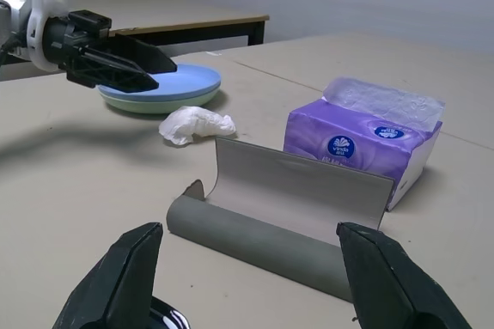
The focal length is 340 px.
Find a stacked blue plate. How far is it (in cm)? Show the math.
Pixel: (169, 80)
Endpoints: (107, 103), (221, 78)
Size in the image = sqrt((221 - 107)^2 + (103 - 78)^2) = 117 px
Physical size: about 19.2 cm
Depth = focal length * physical size / size in the image = 340 * 19.2 / 117 = 55.8 cm
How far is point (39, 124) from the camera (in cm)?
44.9
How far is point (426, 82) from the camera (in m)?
0.693
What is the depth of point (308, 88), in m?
0.635
